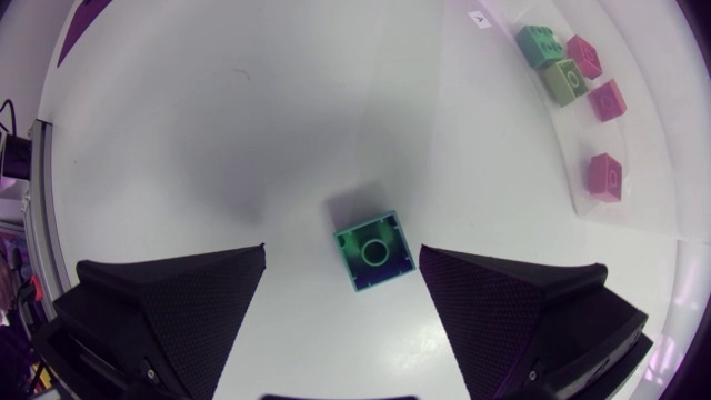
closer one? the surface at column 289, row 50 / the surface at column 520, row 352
The surface at column 520, row 352.
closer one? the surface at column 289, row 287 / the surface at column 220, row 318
The surface at column 220, row 318.
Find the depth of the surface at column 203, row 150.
146 mm.
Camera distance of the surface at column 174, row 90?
152 mm.
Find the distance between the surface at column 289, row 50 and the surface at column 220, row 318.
159 mm.
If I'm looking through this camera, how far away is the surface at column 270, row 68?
150 mm.
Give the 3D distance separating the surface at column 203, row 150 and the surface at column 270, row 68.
70 mm.
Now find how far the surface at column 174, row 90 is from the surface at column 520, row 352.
235 mm.
